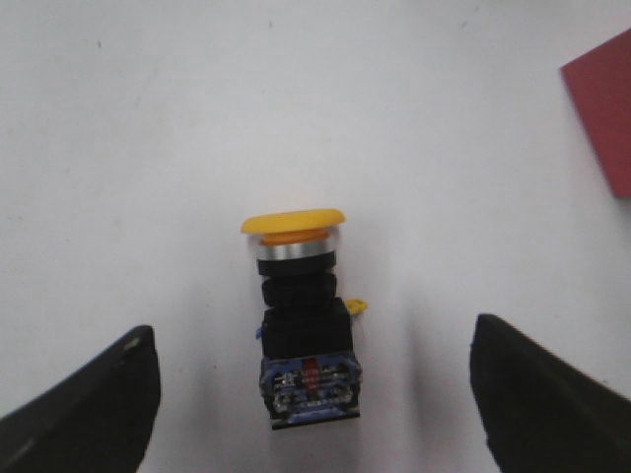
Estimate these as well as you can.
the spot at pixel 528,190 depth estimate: 8.0 in.
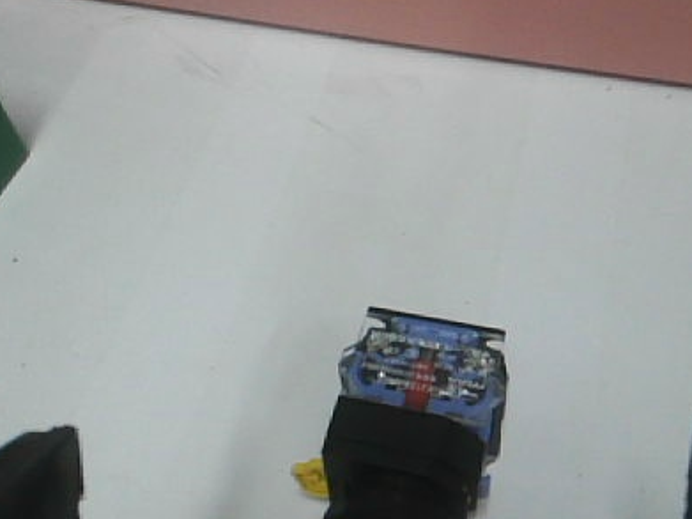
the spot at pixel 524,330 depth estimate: 8.8 in.
